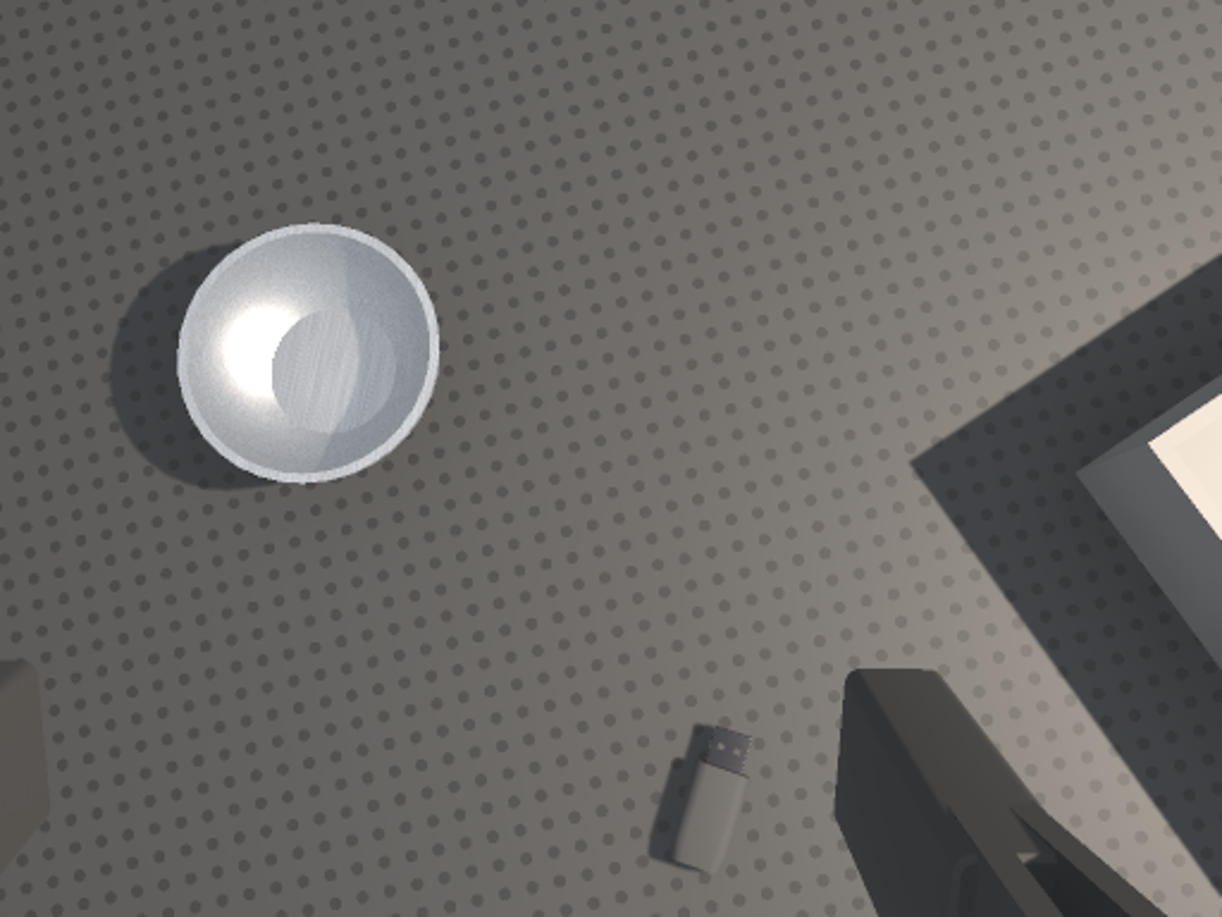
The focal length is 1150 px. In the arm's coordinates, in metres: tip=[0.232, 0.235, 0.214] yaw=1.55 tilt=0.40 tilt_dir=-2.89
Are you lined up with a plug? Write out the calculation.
Plug: pixel (712, 803)
Spot straight below the gripper: (606, 668)
Gap right in the picture ≈ 0.035 m
Gap up in the picture ≈ -0.041 m
Picture right, in the arm's axes = (cos(yaw), sin(yaw)) = (cos(1.55), sin(1.55)) = (0.021, 1.000)
Picture up, in the arm's axes = (-sin(yaw), cos(yaw)) = (-1.000, 0.021)
Move = gap right · picture right + gap up · picture up = 0.035 · (0.021, 1.000) + (-0.041) · (-1.000, 0.021) = (0.042, 0.034) m
New position = tip + move = (0.232, 0.235) + (0.042, 0.034) = (0.274, 0.269) m
Length of the move = √(0.042² + 0.034²) = 0.054 m
Lined up (within 0.02 m)? 0.054 ≥ 0.02, so no
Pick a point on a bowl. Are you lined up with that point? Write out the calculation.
Bowl: pixel (309, 354)
Spot straight below the gripper: (606, 668)
Gap right in the picture ≈ -0.104 m
Gap up in the picture ≈ 0.104 m
Picture right, in the arm's axes = (cos(yaw), sin(yaw)) = (cos(1.55), sin(1.55)) = (0.021, 1.000)
Picture up, in the arm's axes = (-sin(yaw), cos(yaw)) = (-1.000, 0.021)
Move = gap right · picture right + gap up · picture up = -0.104 · (0.021, 1.000) + 0.104 · (-1.000, 0.021) = (-0.106, -0.102) m
New position = tip + move = (0.232, 0.235) + (-0.106, -0.102) = (0.126, 0.133) m
Length of the move = √((-0.106)² + (-0.102)²) = 0.147 m
Lined up (within 0.02 m)? 0.147 ≥ 0.02, so no
